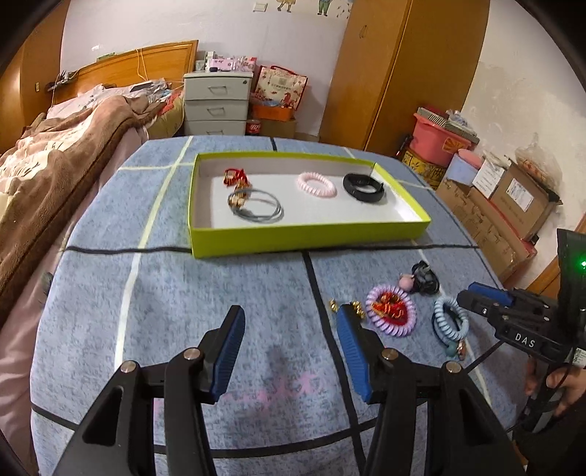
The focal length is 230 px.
Next, the distance between the red charm seen at 236,175 and the green-walled tray seen at 308,234. Report lengths in mm.
134 mm.
Report the depth value at the light-blue coil seen at 449,324. Report lengths in mm.
185 mm.
Estimate how far from the lens the red charm seen at 236,175 is. Report lengths in mm.
266 mm.
Of the green-walled tray seen at 308,234 and the pink coil seen at 315,184, which one is farther from the camera?
The pink coil.
Along the viewing direction, how far away is the pink bead seen at 406,282 (mm)?
198 mm.
Pick the farther one: the spot at 169,110 or the spot at 320,250.
The spot at 169,110.
how far away is the spot at 163,334 from the camera in this shot
Report lengths in mm.
134 mm.
What's the distance from my viewpoint to the spot at 158,322 (mm)?
139 mm.
